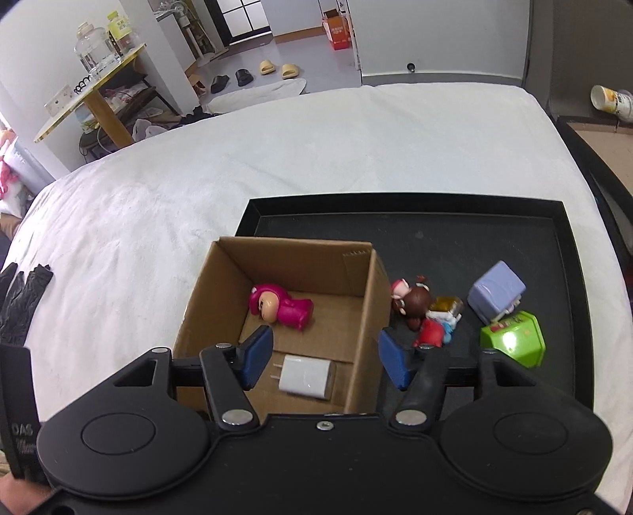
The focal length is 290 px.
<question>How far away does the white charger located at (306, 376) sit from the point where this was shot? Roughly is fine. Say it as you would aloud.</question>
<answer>Twenty-four centimetres.</answer>
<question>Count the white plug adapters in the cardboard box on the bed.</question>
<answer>Just one</answer>
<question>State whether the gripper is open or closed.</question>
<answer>The gripper is open.</answer>
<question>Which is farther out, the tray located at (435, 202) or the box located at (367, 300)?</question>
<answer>The tray.</answer>
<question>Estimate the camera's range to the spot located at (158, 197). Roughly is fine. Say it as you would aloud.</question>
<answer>Forty-nine centimetres.</answer>
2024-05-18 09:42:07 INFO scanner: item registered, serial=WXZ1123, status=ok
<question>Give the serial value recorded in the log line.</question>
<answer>The serial value recorded is WXZ1123.</answer>
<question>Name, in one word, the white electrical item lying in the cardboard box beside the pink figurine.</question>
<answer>Charger</answer>
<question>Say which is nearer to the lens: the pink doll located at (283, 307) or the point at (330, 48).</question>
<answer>The pink doll located at (283, 307).</answer>
